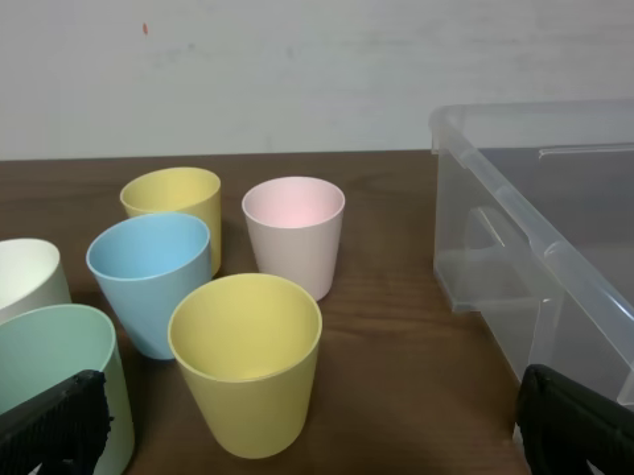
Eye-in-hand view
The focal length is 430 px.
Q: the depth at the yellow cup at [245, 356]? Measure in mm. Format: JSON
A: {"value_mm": 261}
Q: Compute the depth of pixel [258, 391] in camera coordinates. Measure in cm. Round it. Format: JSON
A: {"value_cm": 19}
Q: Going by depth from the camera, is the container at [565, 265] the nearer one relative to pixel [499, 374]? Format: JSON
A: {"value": true}
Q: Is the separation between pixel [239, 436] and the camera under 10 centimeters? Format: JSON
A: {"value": false}
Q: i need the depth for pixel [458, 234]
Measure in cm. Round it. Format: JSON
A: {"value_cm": 31}
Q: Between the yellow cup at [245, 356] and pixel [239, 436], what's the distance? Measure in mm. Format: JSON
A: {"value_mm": 51}
